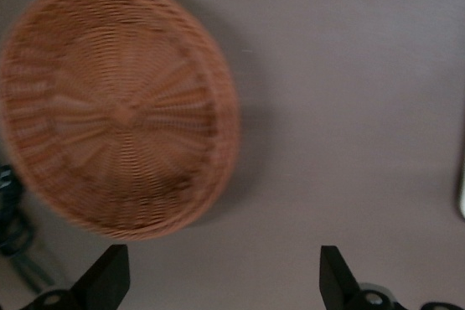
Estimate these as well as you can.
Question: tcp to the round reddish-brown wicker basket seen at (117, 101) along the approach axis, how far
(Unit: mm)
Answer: 251

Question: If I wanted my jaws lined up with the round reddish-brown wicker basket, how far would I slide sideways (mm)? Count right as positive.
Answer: -151

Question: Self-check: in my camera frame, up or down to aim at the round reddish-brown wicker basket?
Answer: up

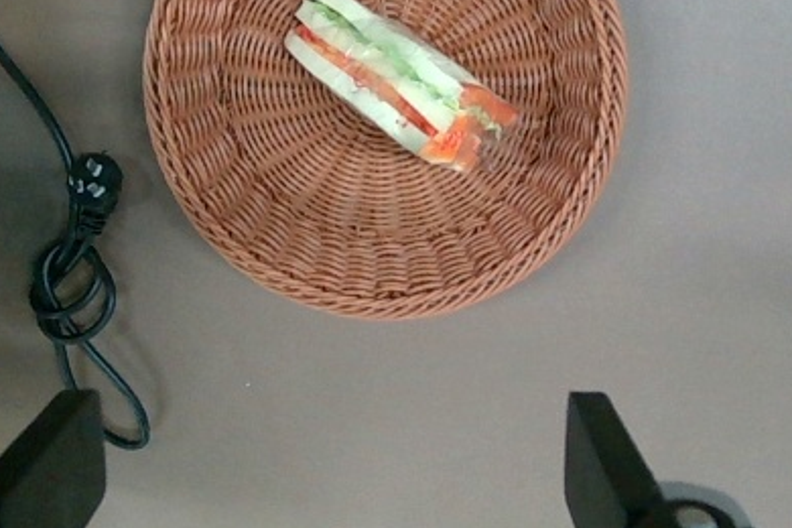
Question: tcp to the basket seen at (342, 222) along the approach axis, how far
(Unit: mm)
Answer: 373

